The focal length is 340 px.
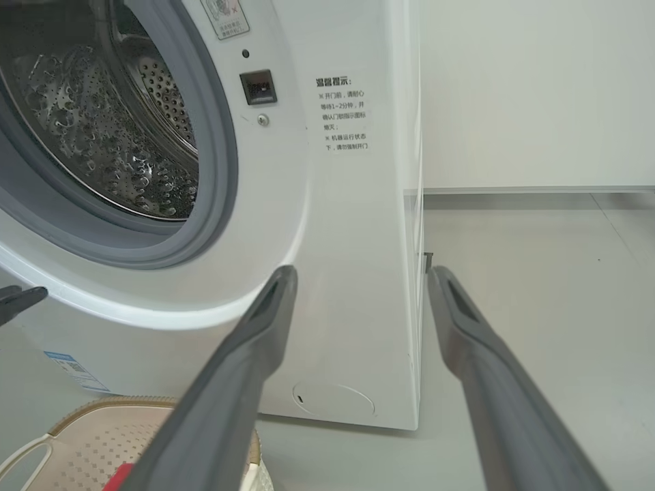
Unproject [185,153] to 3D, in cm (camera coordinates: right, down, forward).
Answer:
(-26.5, -17.2, 64.0)

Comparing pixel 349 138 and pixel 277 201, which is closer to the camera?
pixel 349 138

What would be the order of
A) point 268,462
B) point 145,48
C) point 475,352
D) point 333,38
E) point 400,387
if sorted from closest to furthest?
point 475,352, point 333,38, point 400,387, point 268,462, point 145,48

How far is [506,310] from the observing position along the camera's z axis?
0.567 m

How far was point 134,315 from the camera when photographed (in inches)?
15.38

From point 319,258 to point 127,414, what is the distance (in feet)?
1.090

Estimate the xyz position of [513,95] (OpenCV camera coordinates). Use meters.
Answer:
(0.379, -0.307, 0.652)

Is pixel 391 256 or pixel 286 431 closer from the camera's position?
pixel 391 256

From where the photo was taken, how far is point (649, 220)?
2.245ft

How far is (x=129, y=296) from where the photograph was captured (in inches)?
15.35

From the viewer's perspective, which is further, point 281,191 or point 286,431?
point 286,431

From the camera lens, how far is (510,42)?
597mm

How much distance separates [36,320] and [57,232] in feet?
0.570

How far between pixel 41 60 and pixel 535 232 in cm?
89.8

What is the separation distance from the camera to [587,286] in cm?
57.9

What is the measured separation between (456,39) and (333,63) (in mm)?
587

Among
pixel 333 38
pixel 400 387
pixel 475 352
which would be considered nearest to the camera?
pixel 475 352

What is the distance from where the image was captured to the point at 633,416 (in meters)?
0.395

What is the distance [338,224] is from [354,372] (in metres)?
0.188

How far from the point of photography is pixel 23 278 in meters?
0.388

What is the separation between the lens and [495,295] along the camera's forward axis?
1.967 ft

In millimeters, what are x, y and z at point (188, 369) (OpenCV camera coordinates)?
(-172, 155, 425)

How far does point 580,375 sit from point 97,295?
64.7 cm
